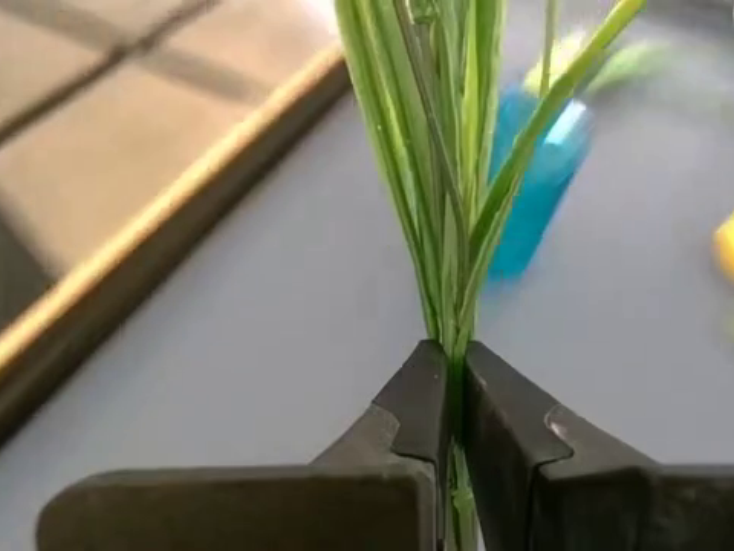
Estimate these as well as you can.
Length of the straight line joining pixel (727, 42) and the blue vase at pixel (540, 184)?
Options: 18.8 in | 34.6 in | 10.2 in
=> 18.8 in
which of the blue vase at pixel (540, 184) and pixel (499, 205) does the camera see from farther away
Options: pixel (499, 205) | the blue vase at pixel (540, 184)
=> the blue vase at pixel (540, 184)
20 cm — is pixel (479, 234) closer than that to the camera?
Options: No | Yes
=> Yes
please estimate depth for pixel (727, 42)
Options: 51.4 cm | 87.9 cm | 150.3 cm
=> 51.4 cm
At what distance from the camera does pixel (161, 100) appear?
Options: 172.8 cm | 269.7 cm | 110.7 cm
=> 172.8 cm
